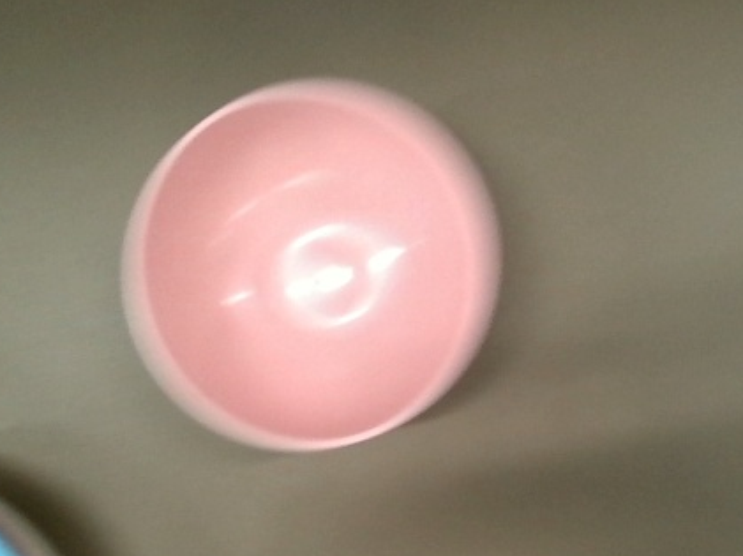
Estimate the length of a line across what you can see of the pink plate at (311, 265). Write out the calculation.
Physical size ≈ 14.1 cm
Edge pixels: (124, 264), (498, 264)
Apparent size = 498 - 124 = 374 px
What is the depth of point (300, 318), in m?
0.294
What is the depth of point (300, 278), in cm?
29.3
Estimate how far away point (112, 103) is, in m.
0.310
